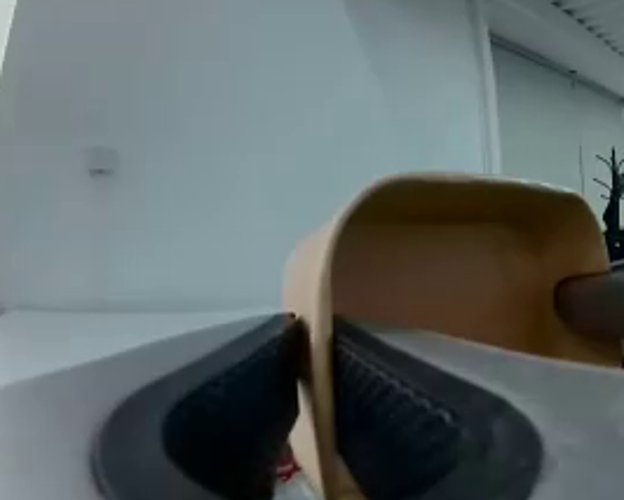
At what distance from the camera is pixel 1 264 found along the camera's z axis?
0.924 m

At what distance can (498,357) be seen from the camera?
81 millimetres

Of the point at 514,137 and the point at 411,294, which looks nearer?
the point at 411,294

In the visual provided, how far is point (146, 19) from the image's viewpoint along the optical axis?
97.2cm

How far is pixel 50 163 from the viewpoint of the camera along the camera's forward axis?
0.942m

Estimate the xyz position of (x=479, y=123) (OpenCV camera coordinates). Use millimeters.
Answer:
(963, -672, 1802)

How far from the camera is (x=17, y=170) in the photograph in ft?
2.943

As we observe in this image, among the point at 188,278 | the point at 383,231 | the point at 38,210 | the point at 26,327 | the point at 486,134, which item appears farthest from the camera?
the point at 486,134

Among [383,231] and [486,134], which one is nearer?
[383,231]

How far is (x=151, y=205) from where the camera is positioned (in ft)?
3.654

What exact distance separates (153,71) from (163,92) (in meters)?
0.083

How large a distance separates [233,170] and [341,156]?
1.504 ft

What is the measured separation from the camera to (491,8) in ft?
5.810

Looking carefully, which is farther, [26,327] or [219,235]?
[219,235]

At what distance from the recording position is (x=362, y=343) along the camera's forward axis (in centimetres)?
9.9

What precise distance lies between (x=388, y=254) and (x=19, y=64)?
1.305 meters

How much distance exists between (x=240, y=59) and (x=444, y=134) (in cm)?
109.7

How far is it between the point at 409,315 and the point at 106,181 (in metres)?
1.145

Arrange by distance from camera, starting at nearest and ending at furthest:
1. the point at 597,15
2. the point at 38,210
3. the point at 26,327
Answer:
the point at 26,327 < the point at 38,210 < the point at 597,15

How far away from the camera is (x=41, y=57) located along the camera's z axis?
2.787ft

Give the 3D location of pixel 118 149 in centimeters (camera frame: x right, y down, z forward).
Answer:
(-63.6, -30.1, 103.1)

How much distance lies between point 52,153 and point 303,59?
991mm

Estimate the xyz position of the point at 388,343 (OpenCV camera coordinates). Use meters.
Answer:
(0.020, 0.025, 0.095)
